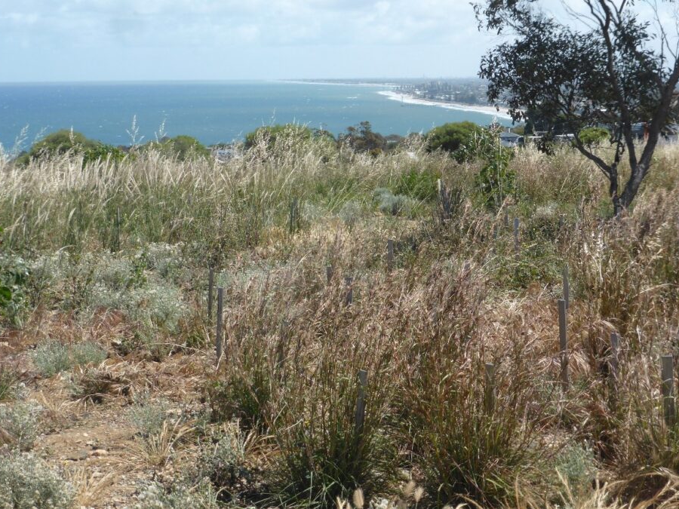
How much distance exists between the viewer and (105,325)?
529cm

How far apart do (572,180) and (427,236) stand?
5056 millimetres

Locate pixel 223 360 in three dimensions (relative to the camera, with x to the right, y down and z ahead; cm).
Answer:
(-63, 58, 395)

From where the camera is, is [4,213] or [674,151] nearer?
[4,213]

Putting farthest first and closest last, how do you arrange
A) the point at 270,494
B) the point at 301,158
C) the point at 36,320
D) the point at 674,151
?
the point at 674,151, the point at 301,158, the point at 36,320, the point at 270,494

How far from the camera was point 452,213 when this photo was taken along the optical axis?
7166 mm

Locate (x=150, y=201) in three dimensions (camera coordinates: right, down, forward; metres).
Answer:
(-2.17, -0.61, 8.38)

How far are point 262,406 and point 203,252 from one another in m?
3.58

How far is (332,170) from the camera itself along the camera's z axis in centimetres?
1139

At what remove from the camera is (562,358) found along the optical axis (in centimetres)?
373

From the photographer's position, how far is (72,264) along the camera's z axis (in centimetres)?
651

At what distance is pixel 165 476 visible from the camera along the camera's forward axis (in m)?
3.37

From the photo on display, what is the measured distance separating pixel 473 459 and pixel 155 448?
1.54 meters

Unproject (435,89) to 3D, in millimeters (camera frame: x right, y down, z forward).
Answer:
(8901, -15286, 67332)

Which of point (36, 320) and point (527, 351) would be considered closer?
point (527, 351)

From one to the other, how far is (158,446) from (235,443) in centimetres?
45

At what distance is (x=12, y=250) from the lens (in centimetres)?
656

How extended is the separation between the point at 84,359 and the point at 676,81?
6.47m

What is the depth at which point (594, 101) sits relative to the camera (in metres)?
8.22

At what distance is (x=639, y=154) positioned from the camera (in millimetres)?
13626

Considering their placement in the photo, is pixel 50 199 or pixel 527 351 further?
pixel 50 199

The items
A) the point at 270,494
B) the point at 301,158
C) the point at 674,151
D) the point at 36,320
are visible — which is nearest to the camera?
the point at 270,494

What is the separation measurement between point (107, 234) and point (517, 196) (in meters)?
5.43
